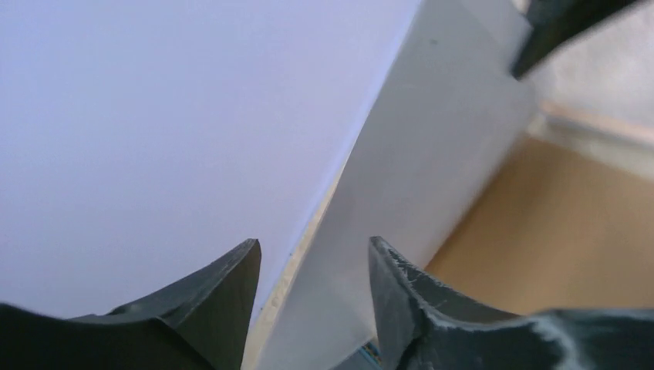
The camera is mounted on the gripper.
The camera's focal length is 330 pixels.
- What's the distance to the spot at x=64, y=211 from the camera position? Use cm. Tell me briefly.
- The scene depth at the spot at x=64, y=211 is 49.4 cm.
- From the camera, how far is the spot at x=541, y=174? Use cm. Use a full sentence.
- Along the camera's viewing axis, the spot at x=541, y=174 is 42.0 cm out.
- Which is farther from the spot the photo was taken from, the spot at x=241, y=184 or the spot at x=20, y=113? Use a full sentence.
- Of the pair the spot at x=241, y=184 and the spot at x=20, y=113, the one farther out is the spot at x=241, y=184.
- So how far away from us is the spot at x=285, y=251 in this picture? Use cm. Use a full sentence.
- The spot at x=285, y=251 has a depth from the camera of 73.2 cm.
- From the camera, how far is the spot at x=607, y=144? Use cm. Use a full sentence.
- The z-distance from the camera to the spot at x=607, y=144 is 38.3 cm.
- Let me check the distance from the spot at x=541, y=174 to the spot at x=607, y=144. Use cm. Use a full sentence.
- Taking depth into account, the spot at x=541, y=174 and the spot at x=607, y=144 are 7.3 cm apart.
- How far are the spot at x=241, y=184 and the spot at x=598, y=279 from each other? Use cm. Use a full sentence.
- Measured point to point, the spot at x=241, y=184 and the spot at x=598, y=279 are 54.2 cm apart.
